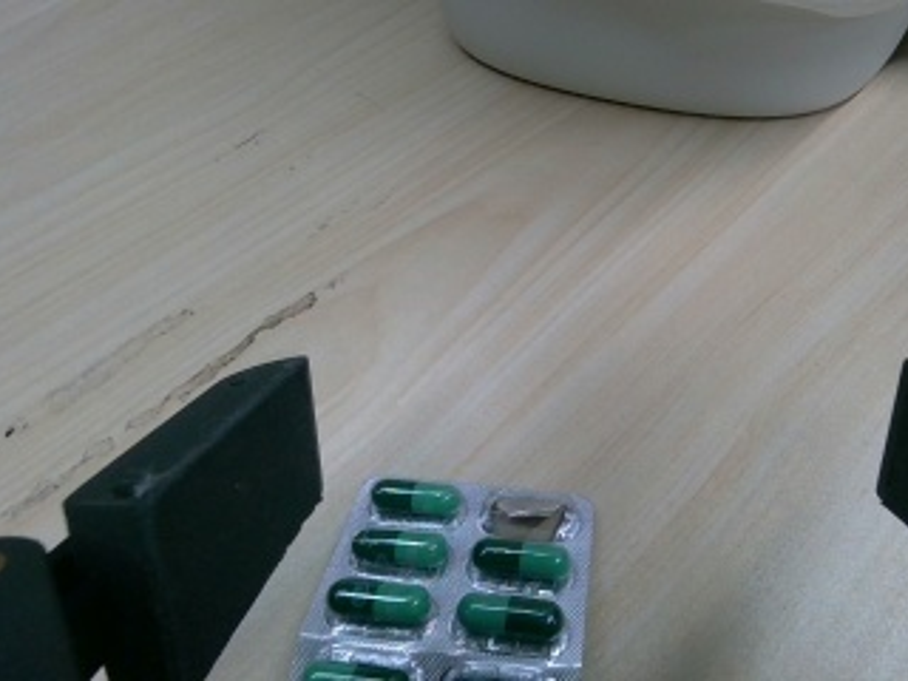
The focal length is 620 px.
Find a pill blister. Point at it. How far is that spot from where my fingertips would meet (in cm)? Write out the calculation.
Where the fingertips would meet: pixel (597, 381), depth ≈ 11.4 cm
Pill blister: pixel (449, 597), depth ≈ 12.7 cm
Ahead = object depth - fingertip depth = 12.7 - 11.4 = 1.3 cm
Right of the fingertips ≈ -2.9 cm
Down from the fingertips ≈ 4.6 cm
Total distance = √(ahead² + right² + down²) = √(1.3² + (-2.9)² + 4.6²) = 5.6 cm
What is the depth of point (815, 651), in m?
0.129
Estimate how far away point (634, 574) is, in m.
0.138
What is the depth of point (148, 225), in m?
0.205
